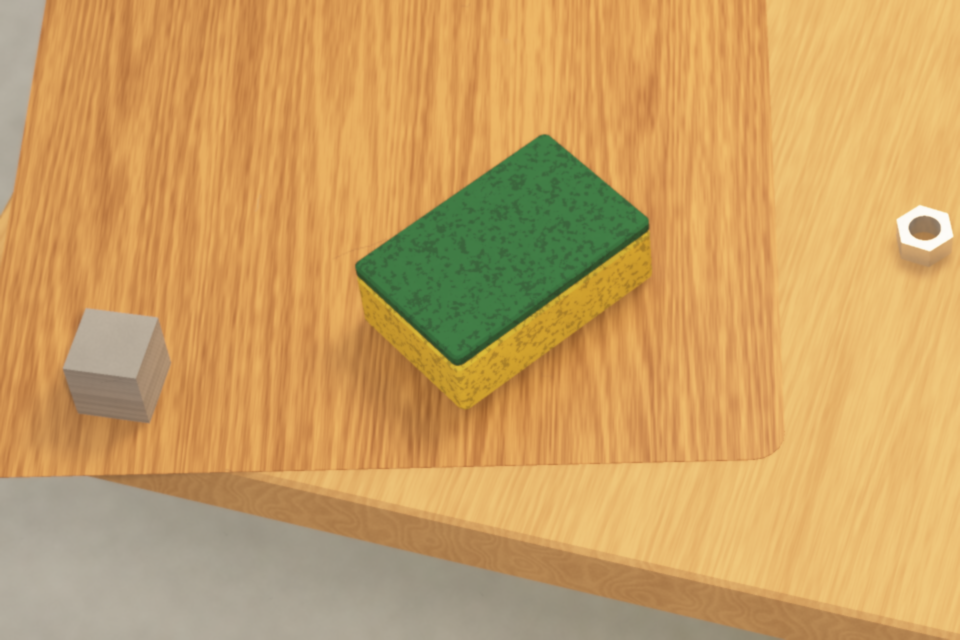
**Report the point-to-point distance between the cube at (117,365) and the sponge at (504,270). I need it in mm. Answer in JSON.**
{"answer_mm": 146}

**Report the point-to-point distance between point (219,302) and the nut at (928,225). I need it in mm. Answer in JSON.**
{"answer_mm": 272}

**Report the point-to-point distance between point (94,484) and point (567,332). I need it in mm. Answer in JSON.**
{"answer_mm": 880}

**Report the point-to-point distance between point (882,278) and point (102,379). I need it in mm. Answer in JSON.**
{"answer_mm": 294}

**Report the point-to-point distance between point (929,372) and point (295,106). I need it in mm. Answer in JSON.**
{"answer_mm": 283}

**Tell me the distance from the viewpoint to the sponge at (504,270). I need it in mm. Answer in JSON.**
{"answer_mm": 1033}

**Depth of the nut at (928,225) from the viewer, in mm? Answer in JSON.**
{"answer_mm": 1067}

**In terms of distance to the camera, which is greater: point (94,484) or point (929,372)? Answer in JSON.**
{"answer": "point (94,484)"}

